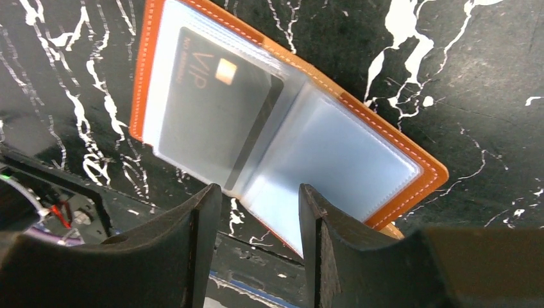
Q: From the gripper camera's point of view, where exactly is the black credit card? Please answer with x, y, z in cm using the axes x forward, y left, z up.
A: (14.6, 3.5, 2.5)
